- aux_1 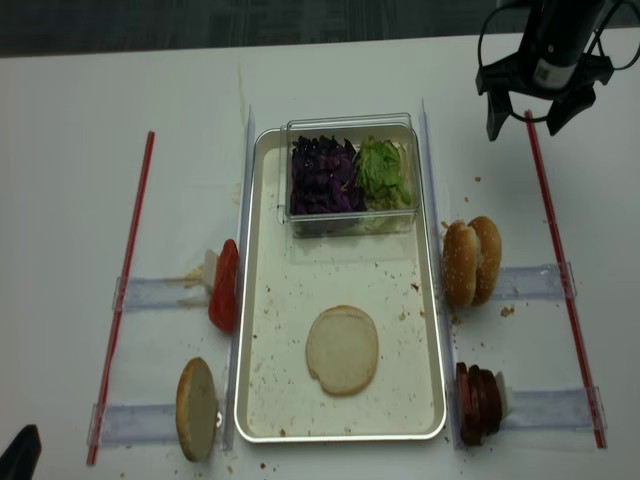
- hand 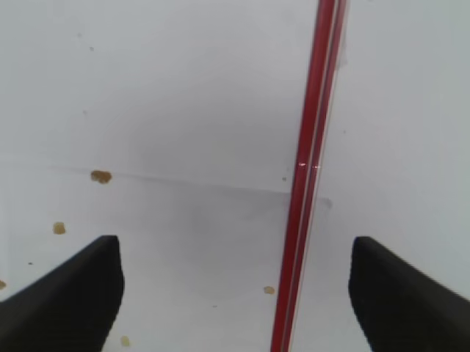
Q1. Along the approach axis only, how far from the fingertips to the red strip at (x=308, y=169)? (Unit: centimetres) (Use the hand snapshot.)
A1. Roughly 5.8 cm ahead of the tips.

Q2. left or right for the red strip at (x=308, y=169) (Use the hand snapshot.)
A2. That's right.

